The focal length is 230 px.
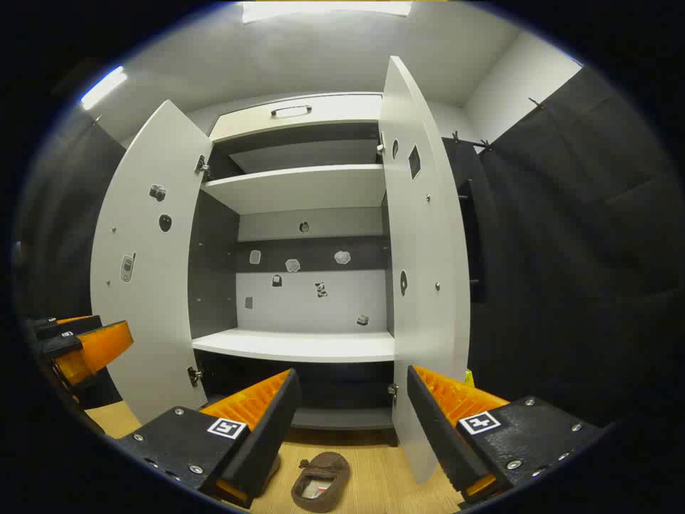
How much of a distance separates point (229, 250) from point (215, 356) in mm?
379

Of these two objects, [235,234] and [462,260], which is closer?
[462,260]

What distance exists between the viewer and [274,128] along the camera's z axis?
1.629 ft

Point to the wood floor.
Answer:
(384,470)

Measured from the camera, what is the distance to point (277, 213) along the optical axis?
76.4cm

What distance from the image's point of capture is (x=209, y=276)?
559 mm

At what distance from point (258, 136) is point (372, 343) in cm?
68.5

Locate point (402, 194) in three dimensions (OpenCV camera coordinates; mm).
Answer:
(88, -105, 315)

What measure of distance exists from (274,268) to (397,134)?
590mm

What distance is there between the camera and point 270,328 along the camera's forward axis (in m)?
0.70

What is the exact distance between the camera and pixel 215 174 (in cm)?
54.2

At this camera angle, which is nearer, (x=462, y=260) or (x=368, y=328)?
(x=462, y=260)

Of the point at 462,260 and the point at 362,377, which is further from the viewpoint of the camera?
the point at 362,377

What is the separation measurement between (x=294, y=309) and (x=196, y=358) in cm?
36.3

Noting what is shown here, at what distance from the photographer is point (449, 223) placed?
16.5cm

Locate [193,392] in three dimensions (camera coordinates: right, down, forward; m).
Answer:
(-0.363, 0.366, 0.360)

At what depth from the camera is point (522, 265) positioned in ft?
2.32

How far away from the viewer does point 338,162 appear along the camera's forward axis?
2.339ft
